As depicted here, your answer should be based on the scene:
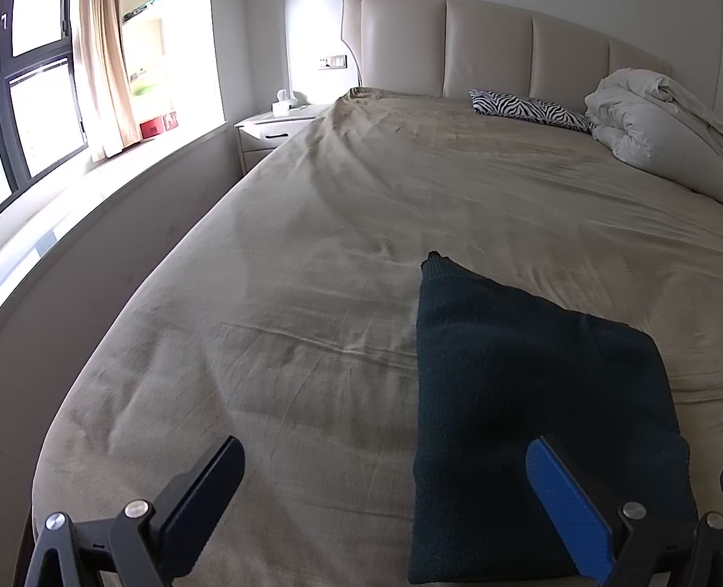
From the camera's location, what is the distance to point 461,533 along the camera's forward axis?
0.150 metres

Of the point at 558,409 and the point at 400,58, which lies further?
the point at 400,58

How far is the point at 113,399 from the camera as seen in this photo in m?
0.280

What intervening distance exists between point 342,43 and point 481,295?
200.9 cm

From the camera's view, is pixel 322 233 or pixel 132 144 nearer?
pixel 322 233

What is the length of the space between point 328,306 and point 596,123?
1596 millimetres

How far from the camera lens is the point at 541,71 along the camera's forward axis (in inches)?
51.91

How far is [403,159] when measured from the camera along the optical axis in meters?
0.734

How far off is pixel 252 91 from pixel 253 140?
1.778 feet

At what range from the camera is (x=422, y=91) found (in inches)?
61.50

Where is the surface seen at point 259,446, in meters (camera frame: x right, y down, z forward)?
(-0.083, 0.120, 0.246)

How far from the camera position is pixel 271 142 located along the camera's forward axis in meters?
1.685

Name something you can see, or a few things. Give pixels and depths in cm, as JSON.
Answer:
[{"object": "bed", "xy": [300, 285], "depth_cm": 39.0}, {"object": "folded dark green sweater", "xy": [529, 414], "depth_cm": 20.1}]

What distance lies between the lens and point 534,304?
0.960ft

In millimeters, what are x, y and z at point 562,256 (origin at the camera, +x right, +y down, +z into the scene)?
(289, -62, 436)

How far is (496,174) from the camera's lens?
0.679m

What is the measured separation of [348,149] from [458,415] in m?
0.744

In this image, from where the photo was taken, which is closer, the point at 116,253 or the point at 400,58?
the point at 116,253
